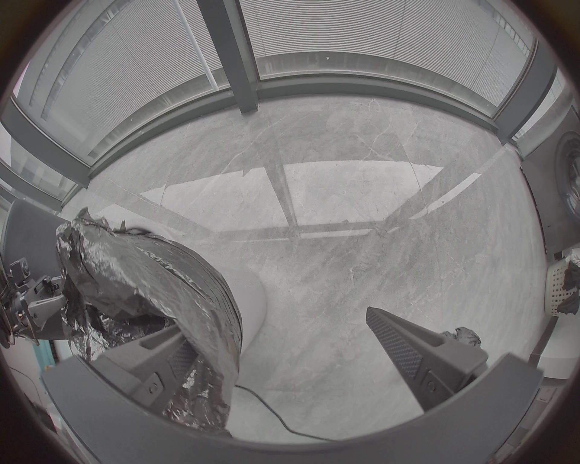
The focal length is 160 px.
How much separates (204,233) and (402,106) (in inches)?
32.66

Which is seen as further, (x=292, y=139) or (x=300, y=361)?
(x=292, y=139)

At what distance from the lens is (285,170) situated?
39.3cm

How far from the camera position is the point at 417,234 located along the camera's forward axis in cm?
31.2

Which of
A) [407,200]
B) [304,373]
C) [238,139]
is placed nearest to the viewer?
[304,373]

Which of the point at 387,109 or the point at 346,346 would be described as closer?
the point at 346,346

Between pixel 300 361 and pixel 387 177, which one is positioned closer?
pixel 300 361

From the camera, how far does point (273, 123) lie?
45.2 cm

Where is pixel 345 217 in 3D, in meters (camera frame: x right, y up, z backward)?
(0.128, 0.032, -0.346)

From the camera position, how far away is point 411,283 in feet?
0.94

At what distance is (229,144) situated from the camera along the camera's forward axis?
45.0 centimetres

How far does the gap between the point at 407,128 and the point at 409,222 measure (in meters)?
0.35

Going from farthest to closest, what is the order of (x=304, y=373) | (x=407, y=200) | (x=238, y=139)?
(x=238, y=139), (x=407, y=200), (x=304, y=373)

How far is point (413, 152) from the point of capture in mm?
367

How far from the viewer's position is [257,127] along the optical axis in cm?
45.7

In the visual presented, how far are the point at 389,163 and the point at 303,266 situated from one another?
36.1 cm

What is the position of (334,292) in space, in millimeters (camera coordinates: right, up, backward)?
(94, -127, -307)

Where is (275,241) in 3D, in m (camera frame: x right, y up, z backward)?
(-0.032, -0.022, -0.351)

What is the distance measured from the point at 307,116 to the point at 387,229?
0.42 meters

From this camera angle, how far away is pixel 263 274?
0.34 m

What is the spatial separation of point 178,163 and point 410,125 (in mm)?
841

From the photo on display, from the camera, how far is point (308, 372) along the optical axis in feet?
0.85

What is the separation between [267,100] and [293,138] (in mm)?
266
